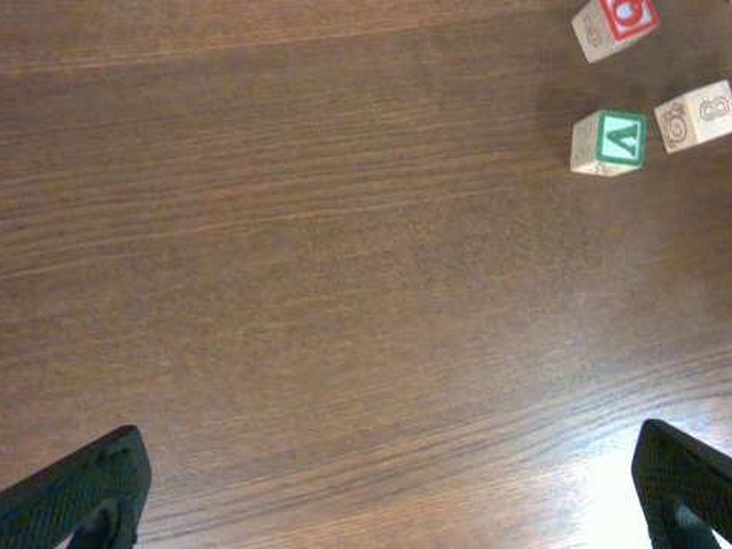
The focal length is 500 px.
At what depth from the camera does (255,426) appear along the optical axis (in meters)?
0.292

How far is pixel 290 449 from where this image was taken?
0.293 meters

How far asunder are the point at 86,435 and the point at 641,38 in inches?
16.27

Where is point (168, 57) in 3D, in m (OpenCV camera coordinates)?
(-0.112, -0.124, 0.287)

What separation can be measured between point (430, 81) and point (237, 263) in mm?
158

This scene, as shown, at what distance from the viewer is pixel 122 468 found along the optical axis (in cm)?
8.8

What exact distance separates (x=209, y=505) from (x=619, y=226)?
302mm

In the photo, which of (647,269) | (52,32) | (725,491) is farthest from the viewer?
(647,269)

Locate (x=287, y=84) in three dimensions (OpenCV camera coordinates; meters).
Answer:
(-0.045, -0.111, 0.292)

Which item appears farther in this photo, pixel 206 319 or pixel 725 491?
pixel 206 319

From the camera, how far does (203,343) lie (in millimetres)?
289

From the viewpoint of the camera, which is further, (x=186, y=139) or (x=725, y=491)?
(x=186, y=139)

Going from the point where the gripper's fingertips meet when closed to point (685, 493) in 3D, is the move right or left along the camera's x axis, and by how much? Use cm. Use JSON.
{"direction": "right", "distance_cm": 4.6}

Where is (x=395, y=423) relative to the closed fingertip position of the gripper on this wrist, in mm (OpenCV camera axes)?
(14, 56, 203)

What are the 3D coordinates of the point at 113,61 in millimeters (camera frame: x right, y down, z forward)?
(-141, -120, 285)

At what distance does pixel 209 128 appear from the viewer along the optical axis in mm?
289

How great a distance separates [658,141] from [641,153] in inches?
1.88

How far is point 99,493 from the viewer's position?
0.082 meters

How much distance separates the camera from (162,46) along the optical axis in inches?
11.30

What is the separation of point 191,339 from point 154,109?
0.132m

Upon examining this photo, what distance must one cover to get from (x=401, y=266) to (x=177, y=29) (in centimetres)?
18.7

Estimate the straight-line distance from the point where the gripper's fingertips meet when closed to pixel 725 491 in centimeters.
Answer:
5.4

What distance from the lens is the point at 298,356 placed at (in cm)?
29.3

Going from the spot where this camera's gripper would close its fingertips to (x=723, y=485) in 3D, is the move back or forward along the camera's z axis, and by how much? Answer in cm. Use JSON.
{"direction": "back", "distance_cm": 2.7}

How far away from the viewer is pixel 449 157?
0.299 metres

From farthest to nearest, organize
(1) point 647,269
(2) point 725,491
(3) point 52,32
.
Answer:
(1) point 647,269 → (3) point 52,32 → (2) point 725,491

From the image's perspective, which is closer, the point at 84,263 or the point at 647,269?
the point at 84,263
